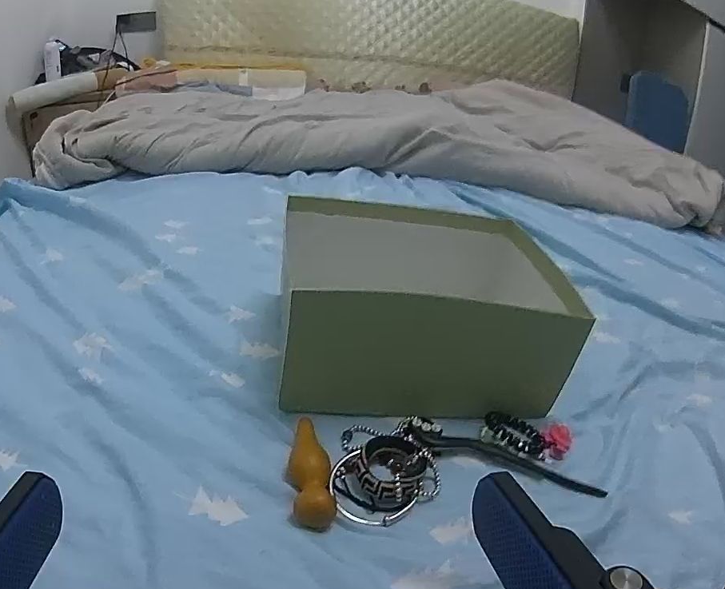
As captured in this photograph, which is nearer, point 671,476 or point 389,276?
point 671,476

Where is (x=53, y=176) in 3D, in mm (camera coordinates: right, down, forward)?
(-510, -213, 701)

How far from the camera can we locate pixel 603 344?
1.731ft

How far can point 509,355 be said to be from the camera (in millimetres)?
371

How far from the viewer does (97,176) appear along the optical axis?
0.750 metres

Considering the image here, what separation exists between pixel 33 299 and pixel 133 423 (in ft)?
0.767

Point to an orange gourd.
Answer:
(308, 481)

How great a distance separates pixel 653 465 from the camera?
1.223 ft

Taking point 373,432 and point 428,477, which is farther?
point 373,432

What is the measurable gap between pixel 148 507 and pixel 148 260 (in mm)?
345

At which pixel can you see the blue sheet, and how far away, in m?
(116, 434), 0.315 m

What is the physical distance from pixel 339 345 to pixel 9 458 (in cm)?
25.6

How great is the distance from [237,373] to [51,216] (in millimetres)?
452

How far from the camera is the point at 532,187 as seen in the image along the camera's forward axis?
94.0 cm

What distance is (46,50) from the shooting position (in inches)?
53.42

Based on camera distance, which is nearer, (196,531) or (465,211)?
(196,531)

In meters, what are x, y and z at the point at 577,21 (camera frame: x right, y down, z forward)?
(1.040, -1.238, 1.857)

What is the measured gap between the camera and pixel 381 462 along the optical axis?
34.5 cm

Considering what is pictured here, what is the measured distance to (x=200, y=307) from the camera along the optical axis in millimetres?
475

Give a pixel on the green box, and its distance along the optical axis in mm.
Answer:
(428, 354), 361 mm
